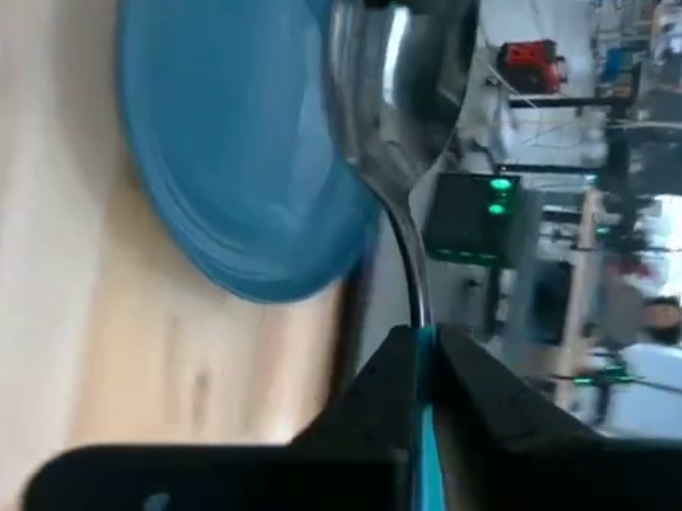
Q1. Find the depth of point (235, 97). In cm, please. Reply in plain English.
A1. The camera is 29.0cm from point (235, 97).

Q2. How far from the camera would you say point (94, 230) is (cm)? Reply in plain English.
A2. Its depth is about 22.6cm.

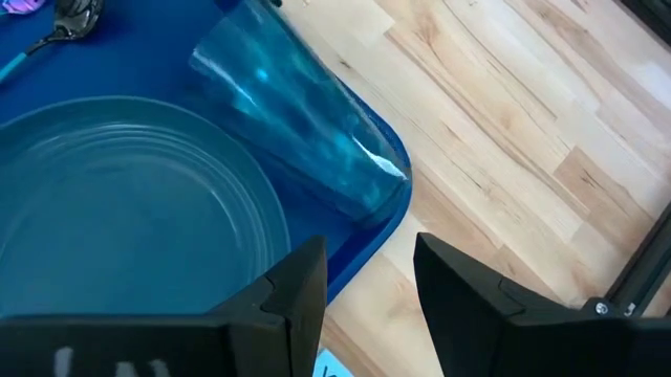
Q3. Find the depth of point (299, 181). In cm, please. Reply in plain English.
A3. The camera is 28.7cm from point (299, 181).

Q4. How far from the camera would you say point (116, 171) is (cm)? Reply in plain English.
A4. Its depth is about 26.8cm.

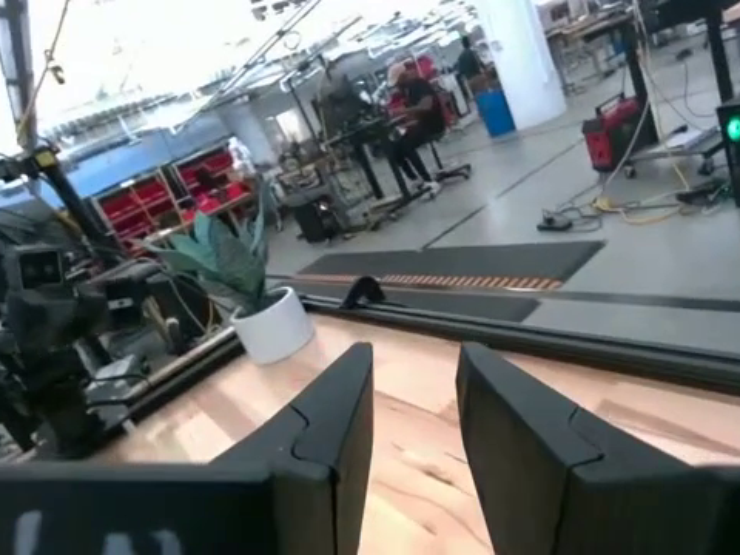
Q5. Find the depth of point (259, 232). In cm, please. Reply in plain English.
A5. The camera is 75.3cm from point (259, 232).

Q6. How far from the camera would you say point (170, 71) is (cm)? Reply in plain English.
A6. Its depth is about 444.8cm.

